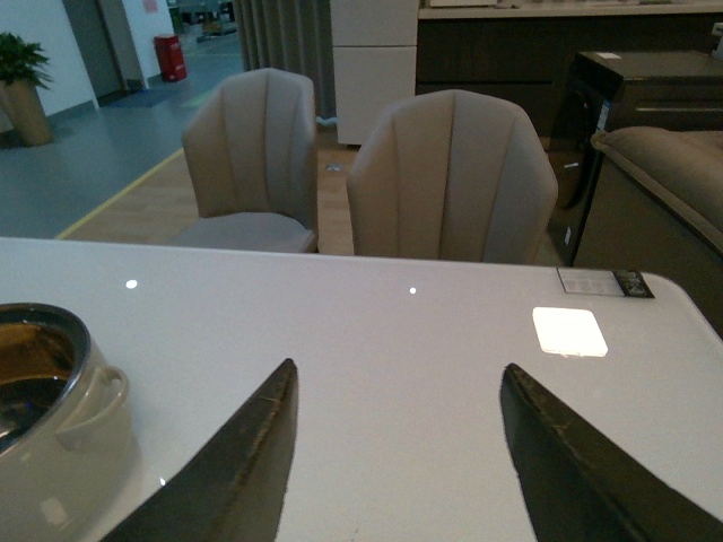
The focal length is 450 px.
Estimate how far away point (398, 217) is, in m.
1.036
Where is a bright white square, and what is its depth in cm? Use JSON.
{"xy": [568, 332], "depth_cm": 64.7}
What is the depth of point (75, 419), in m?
0.376
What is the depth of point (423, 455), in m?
0.470
